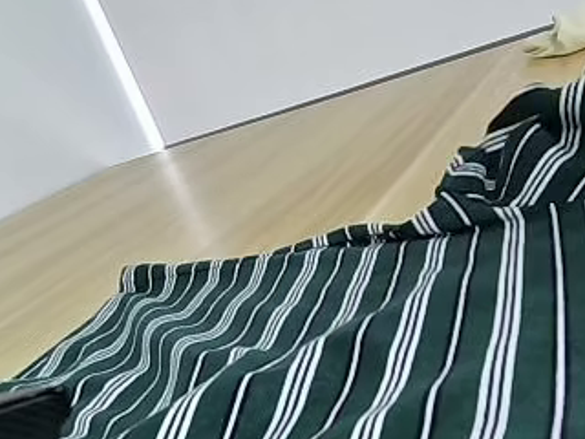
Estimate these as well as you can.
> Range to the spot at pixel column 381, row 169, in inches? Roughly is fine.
17 in
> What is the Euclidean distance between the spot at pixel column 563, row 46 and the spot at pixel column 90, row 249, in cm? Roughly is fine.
48 cm
